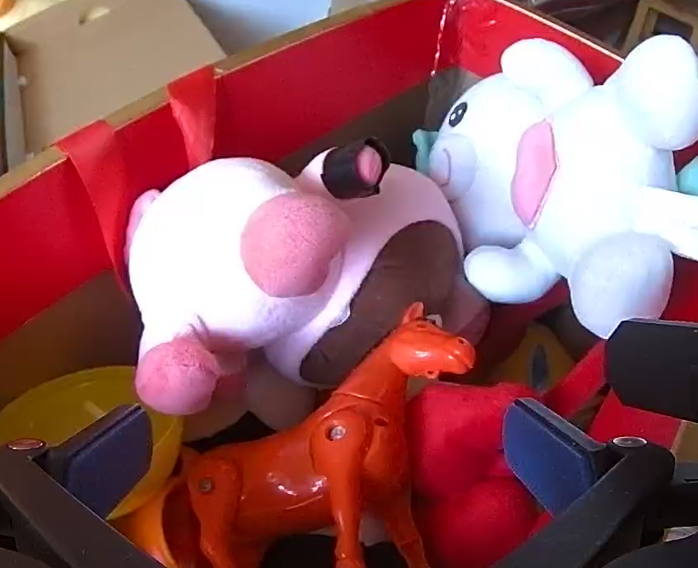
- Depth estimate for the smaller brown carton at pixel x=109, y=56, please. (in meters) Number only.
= 0.614
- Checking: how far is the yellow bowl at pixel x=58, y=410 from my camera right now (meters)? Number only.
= 0.291
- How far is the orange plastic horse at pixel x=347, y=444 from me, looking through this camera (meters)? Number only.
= 0.253
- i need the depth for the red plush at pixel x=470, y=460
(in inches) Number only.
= 10.8
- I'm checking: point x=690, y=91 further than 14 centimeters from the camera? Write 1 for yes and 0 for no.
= 1
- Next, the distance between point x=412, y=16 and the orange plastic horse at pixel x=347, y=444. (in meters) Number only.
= 0.303
